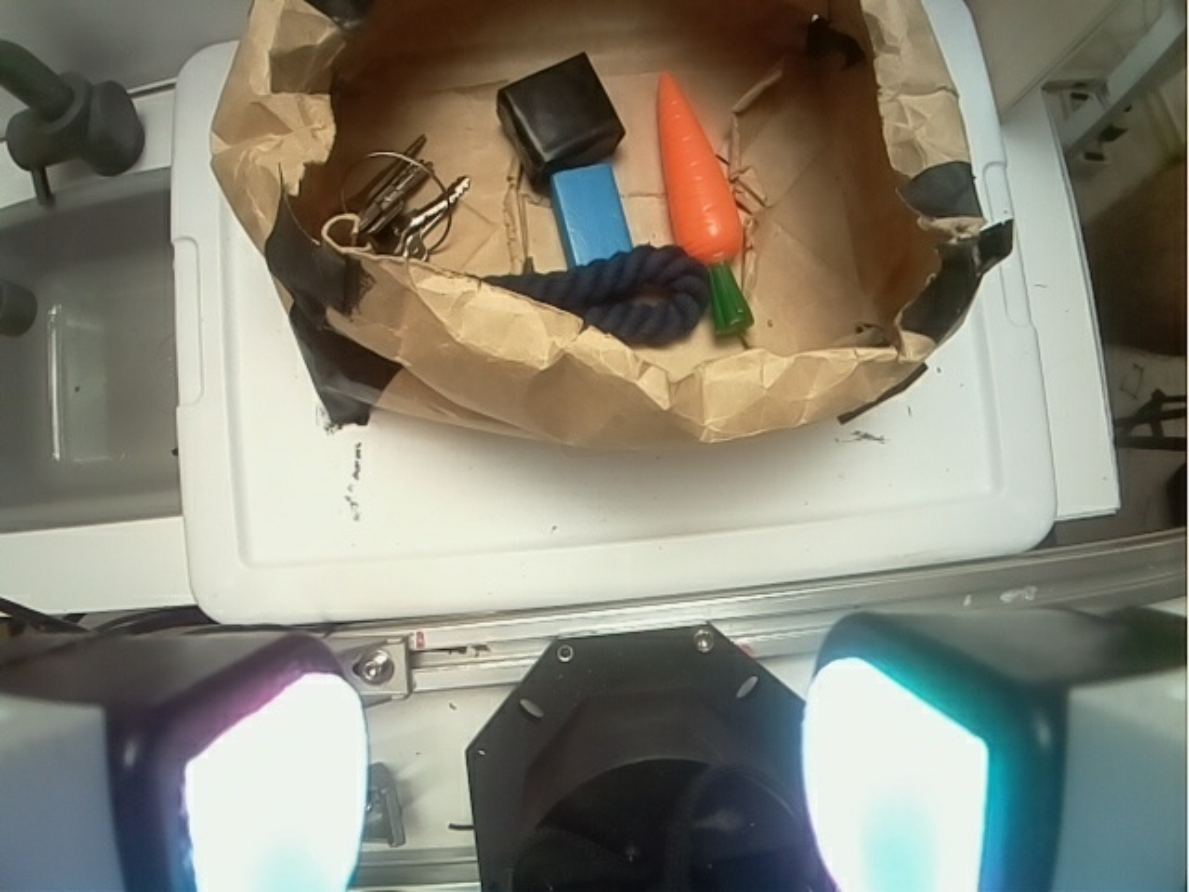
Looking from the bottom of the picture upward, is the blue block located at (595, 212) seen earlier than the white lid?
no
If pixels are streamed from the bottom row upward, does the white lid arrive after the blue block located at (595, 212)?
no
